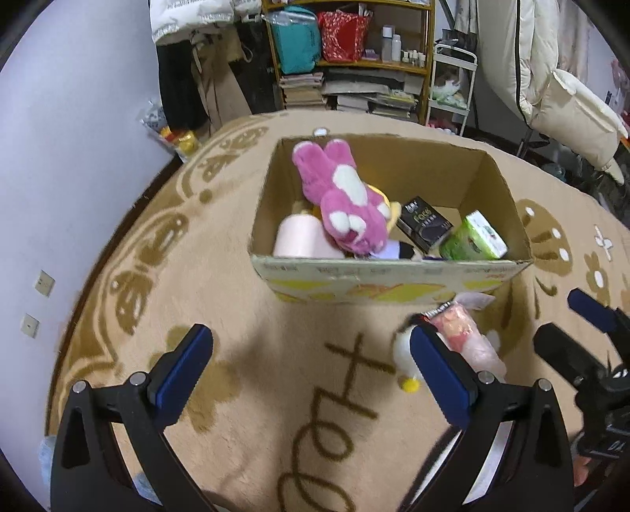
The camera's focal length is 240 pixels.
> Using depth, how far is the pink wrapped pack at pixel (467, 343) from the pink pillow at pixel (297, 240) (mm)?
~197 mm
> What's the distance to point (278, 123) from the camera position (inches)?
~19.3 in
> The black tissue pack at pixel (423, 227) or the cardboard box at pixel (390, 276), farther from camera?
the black tissue pack
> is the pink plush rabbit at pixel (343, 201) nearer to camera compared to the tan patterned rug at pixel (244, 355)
yep
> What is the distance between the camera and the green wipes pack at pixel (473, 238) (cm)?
~20.3 cm
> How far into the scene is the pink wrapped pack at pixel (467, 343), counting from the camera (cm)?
~19.8 cm
